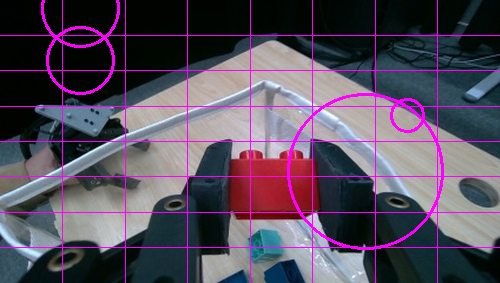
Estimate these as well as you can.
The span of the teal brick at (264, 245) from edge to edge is 0.045 metres.
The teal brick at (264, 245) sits 0.313 metres from the camera.
